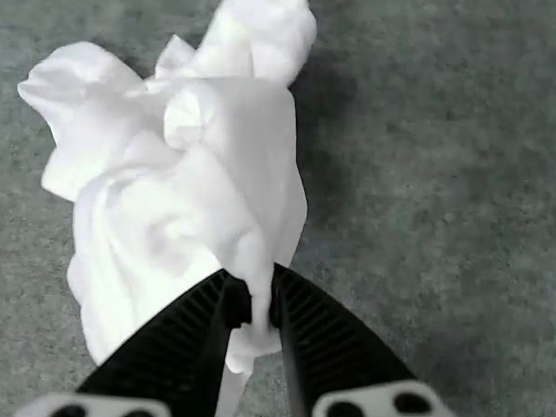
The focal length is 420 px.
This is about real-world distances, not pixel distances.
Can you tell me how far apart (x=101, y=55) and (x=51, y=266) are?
14.3cm

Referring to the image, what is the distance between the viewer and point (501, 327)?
279 millimetres

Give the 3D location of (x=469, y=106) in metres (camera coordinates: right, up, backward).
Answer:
(0.120, 0.064, -0.265)

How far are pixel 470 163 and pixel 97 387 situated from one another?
0.254 m

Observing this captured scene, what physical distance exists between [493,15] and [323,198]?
15.3cm

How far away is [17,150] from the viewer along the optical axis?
27.6cm

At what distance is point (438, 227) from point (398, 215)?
1.04 inches

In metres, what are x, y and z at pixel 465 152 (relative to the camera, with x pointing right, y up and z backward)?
(0.119, 0.035, -0.269)

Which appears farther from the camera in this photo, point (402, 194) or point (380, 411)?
point (402, 194)

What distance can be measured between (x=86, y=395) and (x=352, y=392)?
0.158ft

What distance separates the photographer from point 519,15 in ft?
0.846

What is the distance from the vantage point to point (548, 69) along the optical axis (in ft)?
0.858

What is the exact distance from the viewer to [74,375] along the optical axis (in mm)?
291

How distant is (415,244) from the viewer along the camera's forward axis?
0.276 meters

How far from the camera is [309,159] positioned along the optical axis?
0.891 feet

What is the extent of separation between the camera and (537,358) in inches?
11.06

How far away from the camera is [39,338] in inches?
11.38

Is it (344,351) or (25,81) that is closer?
(344,351)

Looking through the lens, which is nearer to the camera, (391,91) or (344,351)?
(344,351)

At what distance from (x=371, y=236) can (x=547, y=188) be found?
0.114 meters

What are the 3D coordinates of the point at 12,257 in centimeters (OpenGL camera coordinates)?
(-18.0, -3.3, -28.3)
